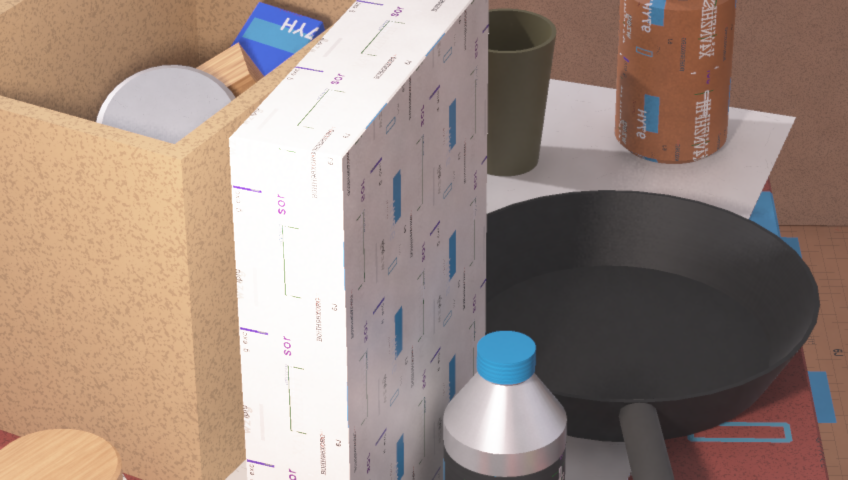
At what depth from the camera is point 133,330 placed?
1.324 metres

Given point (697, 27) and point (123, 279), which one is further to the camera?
point (697, 27)

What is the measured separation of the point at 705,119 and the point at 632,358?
0.258m

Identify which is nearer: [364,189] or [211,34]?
[364,189]

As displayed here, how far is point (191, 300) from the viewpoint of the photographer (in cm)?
129.2

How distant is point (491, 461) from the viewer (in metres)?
1.231

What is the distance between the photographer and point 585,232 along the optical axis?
5.132 feet

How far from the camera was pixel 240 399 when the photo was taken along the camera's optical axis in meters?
1.369

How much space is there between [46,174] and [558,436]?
1.019 ft

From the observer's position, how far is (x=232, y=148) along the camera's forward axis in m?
1.086

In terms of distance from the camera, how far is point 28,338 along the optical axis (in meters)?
1.370

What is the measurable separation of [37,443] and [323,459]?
174 millimetres

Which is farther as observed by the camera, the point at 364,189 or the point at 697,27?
the point at 697,27

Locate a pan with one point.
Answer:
(646, 311)

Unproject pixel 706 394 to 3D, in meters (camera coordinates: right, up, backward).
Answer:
(0.160, -0.088, -1.369)

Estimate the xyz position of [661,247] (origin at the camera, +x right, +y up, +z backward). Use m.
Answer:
(0.153, -0.005, -1.560)

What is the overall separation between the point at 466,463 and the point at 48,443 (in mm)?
215

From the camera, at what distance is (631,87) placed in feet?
5.470
